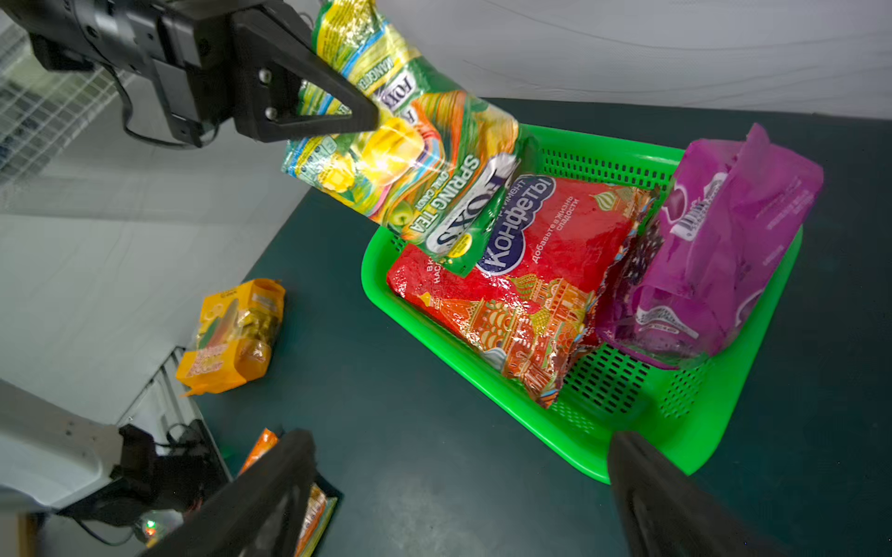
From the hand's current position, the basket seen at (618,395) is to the right.
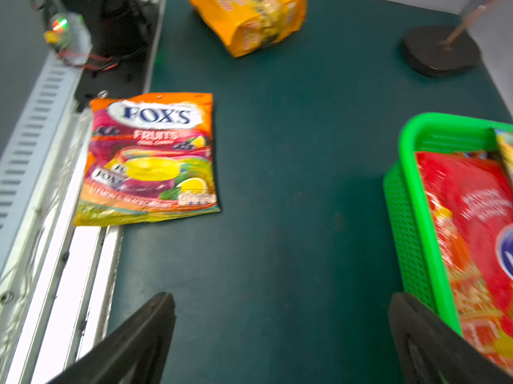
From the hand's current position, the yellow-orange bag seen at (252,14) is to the left.
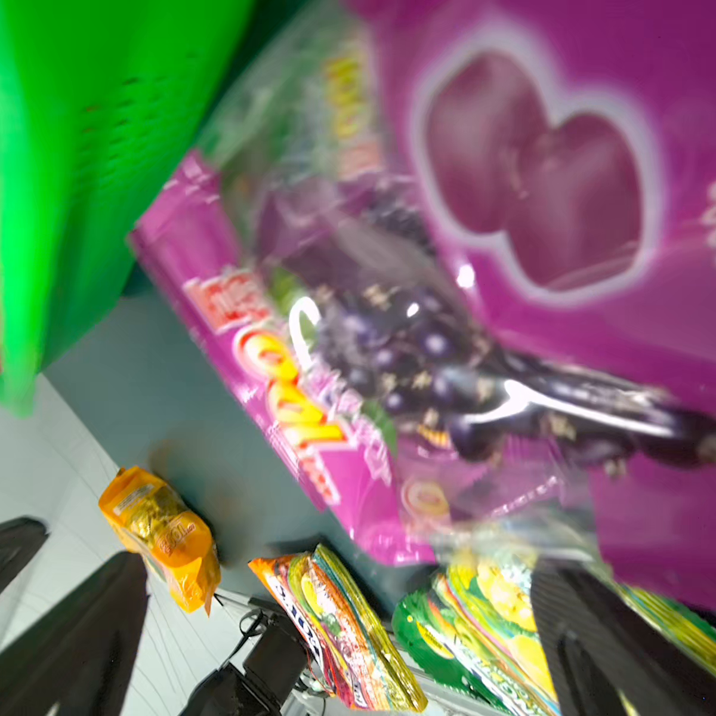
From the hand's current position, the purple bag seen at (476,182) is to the right.
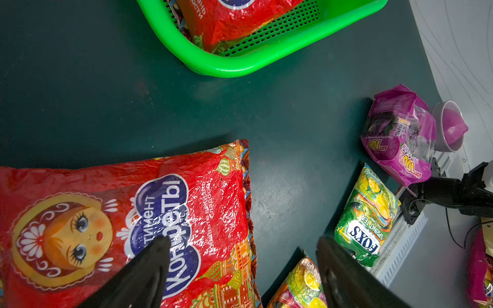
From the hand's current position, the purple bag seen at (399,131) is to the right.
